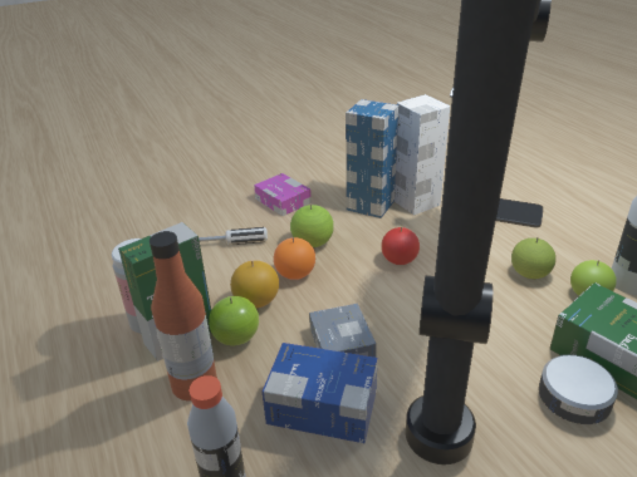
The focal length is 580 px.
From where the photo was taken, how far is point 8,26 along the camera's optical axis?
232.7 centimetres

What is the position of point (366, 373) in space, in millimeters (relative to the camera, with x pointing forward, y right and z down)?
(696, 57, 160)

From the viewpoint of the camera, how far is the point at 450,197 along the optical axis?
46.2 centimetres

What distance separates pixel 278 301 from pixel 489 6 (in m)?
0.623

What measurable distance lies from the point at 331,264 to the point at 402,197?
222 mm

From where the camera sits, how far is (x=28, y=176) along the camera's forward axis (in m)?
1.264

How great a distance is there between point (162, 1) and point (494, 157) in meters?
2.545

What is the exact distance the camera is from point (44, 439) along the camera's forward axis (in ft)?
2.316

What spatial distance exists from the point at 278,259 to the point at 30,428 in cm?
40.2

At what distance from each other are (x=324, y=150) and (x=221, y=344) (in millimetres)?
626

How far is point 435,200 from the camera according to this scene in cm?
109.6

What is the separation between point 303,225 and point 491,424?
43.0 cm

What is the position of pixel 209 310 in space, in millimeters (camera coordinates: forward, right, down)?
(823, -154, 102)

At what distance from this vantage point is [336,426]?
682mm

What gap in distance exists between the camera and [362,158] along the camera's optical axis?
102.9 cm

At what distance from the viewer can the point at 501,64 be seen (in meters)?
0.369

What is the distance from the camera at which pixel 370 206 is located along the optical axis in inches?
42.41

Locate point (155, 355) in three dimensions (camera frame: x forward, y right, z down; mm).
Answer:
(803, -224, 161)
